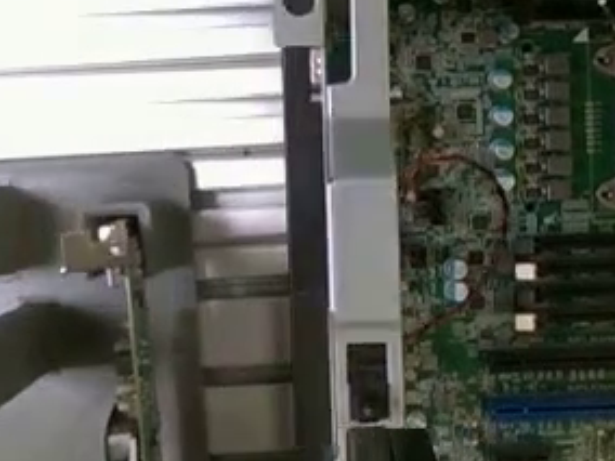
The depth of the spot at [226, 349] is 37.9 cm.
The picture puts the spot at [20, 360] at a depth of 32.9 cm.
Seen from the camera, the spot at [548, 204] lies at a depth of 35.9 cm.
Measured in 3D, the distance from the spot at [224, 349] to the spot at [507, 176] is 14.4 cm.
